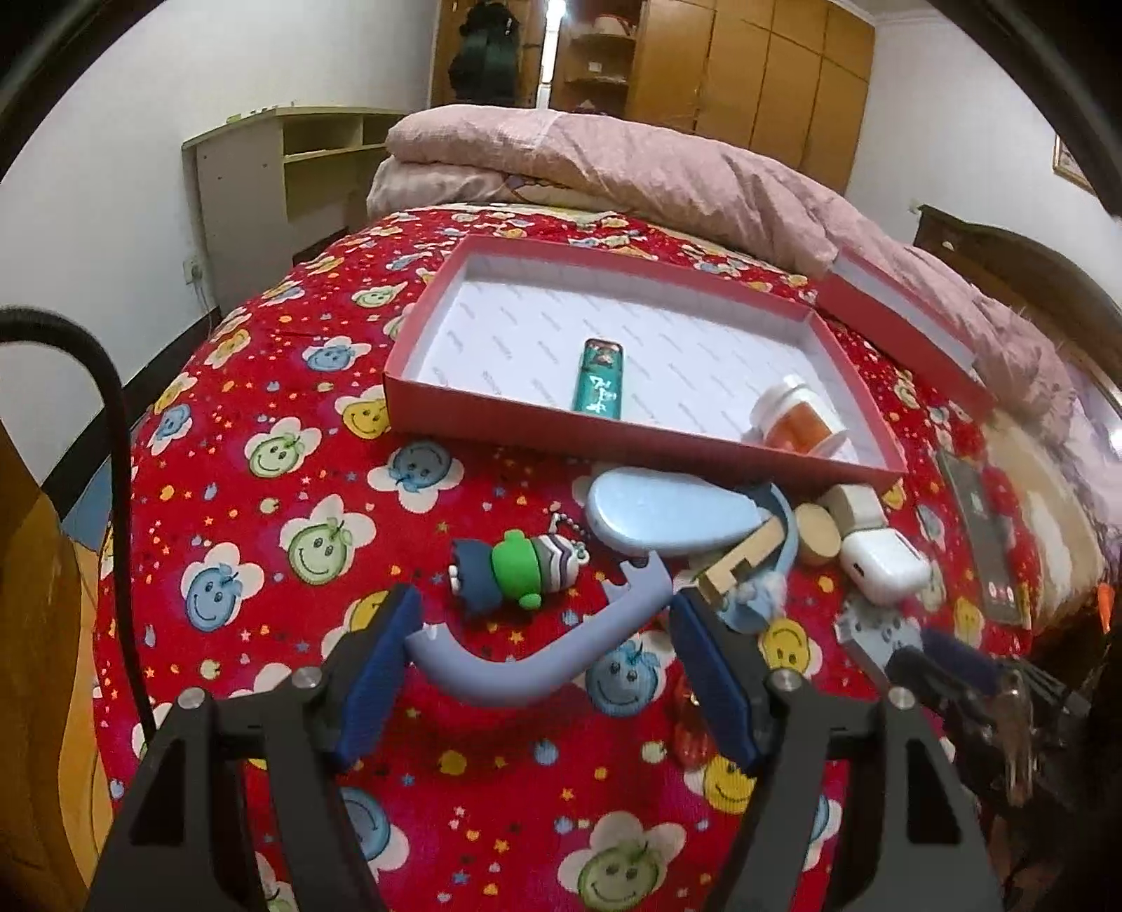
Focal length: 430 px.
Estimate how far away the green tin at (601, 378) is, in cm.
22.0
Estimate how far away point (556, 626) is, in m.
0.149
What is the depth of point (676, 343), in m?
0.266
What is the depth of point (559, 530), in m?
0.173
